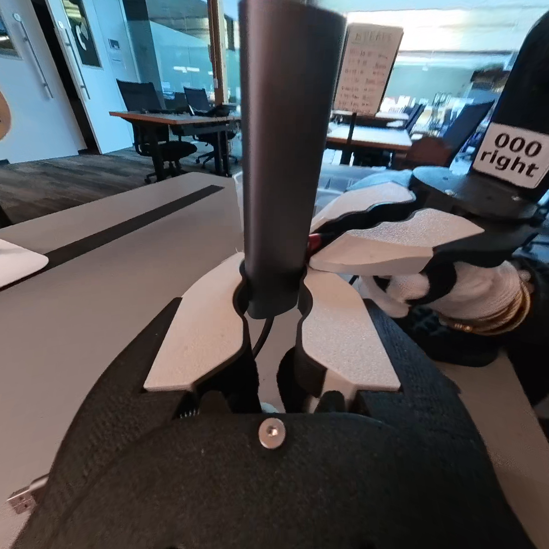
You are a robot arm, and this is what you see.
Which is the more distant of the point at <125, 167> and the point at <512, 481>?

the point at <125, 167>

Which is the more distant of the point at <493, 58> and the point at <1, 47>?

the point at <493, 58>

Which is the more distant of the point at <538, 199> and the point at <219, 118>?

the point at <219, 118>

